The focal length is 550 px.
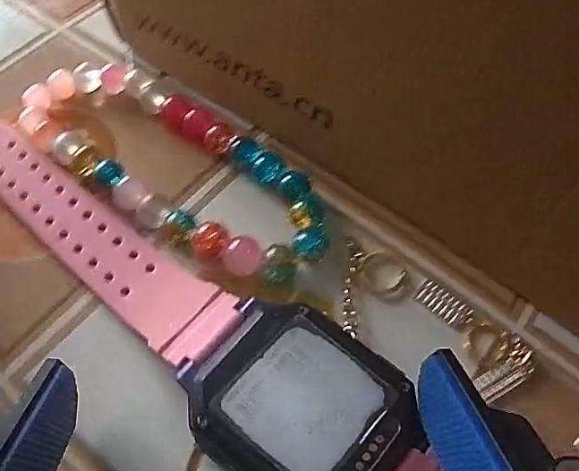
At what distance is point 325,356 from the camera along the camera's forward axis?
138 mm

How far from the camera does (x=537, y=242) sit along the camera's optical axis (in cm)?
14.1

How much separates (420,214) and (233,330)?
67 mm

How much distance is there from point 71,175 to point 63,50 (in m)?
0.069

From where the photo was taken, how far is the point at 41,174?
0.168 meters

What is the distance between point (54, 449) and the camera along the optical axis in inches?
3.73

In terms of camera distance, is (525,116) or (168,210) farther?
(168,210)

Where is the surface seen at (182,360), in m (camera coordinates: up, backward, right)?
(-0.033, -0.140, -0.028)

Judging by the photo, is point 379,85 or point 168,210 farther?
point 168,210

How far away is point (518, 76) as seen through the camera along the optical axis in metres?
0.108

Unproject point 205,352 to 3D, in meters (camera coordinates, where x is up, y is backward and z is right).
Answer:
(-0.030, -0.140, -0.022)

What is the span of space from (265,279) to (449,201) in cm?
5.7

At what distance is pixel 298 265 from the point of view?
16.3 cm

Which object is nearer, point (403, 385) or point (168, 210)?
point (403, 385)

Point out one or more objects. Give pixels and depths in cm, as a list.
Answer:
- small gold trinkets (437,303): 16.0 cm
- watch (302,406): 13.1 cm

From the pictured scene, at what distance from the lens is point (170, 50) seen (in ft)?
0.590

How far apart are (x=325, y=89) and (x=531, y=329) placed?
0.095 meters

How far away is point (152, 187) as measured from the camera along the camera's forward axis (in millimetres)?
173
